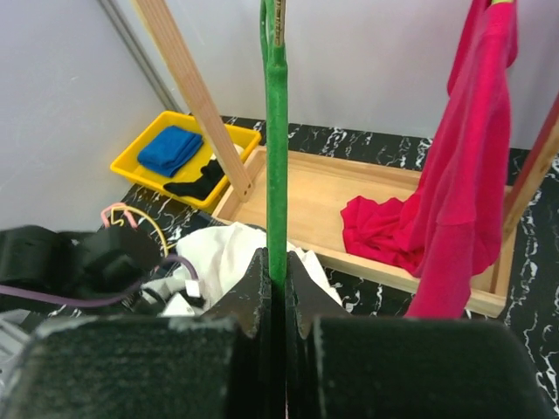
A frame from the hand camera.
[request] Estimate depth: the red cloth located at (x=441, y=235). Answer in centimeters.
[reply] Approximately 25.7cm.
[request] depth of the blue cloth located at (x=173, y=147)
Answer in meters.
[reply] Depth: 0.951m.
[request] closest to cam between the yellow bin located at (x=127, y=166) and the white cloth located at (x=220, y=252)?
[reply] Looks like the white cloth.
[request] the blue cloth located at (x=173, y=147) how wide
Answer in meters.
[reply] roughly 0.150m
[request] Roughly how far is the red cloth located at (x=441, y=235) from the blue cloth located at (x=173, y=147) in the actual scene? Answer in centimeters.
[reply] It comes to 83.8cm.
